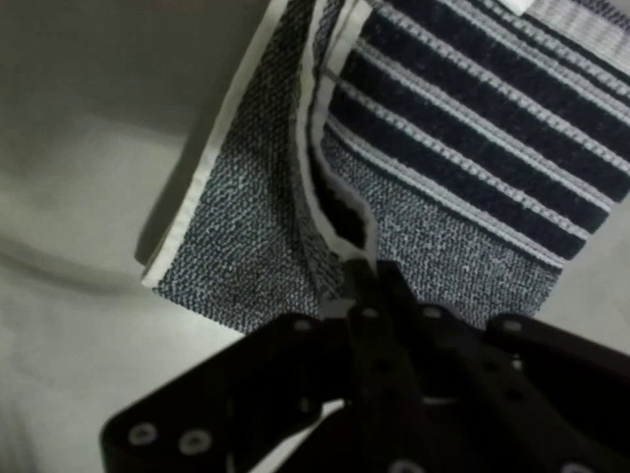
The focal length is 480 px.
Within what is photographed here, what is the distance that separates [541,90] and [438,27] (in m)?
0.058

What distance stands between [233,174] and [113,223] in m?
0.068

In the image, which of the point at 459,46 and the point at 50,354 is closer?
the point at 459,46

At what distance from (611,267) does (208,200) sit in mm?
279

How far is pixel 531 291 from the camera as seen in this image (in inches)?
10.84

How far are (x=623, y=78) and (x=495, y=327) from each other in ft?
0.568

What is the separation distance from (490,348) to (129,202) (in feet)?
0.616

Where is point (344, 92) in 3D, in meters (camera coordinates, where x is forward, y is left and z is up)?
(0.220, -0.013, 0.065)

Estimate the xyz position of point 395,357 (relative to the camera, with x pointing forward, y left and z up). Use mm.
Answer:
(102, -17, -25)

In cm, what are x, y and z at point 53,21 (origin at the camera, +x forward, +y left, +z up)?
(20.4, 11.4, 9.4)

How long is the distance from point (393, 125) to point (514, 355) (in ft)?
0.451

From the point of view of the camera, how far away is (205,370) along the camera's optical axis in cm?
10.1

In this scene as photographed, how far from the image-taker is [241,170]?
8.78 inches

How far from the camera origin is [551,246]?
0.265 metres

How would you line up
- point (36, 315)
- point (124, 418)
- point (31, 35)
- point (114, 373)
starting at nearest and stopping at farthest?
point (124, 418), point (31, 35), point (36, 315), point (114, 373)

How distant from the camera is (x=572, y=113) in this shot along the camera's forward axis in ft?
0.783

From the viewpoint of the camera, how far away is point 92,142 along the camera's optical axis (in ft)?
0.732

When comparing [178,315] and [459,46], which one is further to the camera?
[178,315]

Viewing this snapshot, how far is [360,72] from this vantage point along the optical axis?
0.219 metres

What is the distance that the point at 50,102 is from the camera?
0.698ft

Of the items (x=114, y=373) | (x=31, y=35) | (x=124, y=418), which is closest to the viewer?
(x=124, y=418)

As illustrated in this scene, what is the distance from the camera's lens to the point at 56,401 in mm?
255

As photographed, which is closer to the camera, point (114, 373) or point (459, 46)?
point (459, 46)
